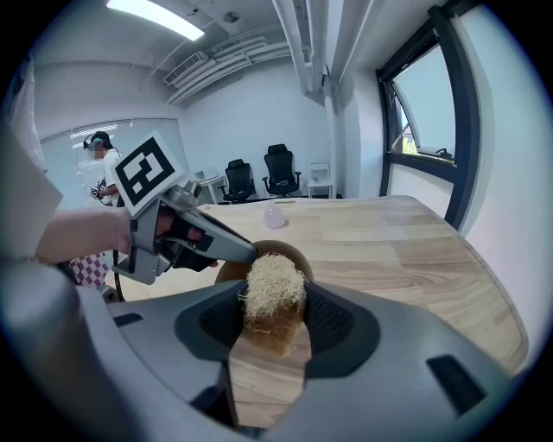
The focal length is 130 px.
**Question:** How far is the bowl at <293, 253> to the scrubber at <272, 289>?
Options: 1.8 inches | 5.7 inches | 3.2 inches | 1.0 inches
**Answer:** 3.2 inches

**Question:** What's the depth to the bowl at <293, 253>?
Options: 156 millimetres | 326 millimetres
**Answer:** 156 millimetres

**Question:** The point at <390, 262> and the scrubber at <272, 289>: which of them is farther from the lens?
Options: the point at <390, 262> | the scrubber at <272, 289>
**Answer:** the point at <390, 262>

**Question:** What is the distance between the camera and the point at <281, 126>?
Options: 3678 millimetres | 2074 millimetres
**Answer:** 2074 millimetres

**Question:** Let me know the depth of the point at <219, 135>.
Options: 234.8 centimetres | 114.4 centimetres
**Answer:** 234.8 centimetres

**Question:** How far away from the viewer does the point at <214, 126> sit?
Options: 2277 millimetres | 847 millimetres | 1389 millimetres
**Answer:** 2277 millimetres

